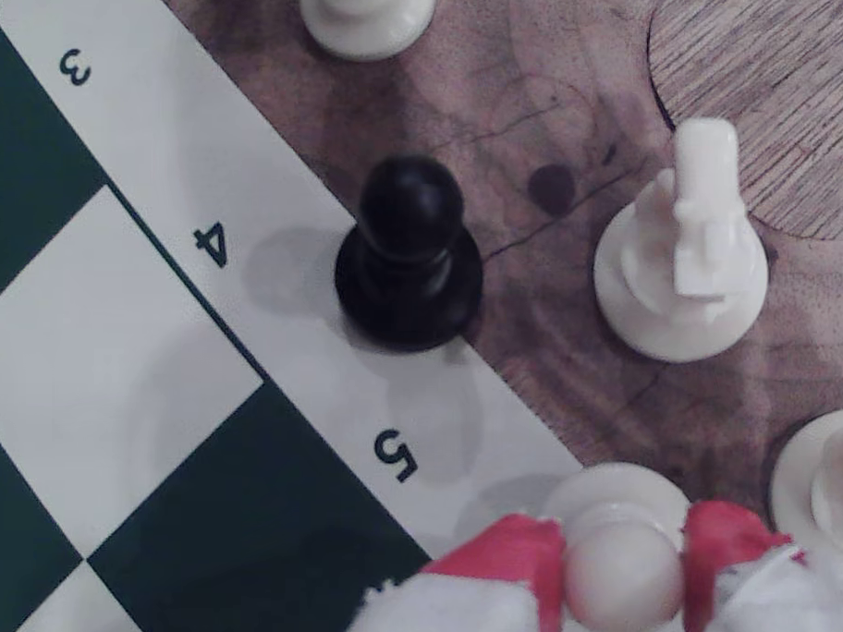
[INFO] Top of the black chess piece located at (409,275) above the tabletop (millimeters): 29
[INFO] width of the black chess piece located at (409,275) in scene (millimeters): 17
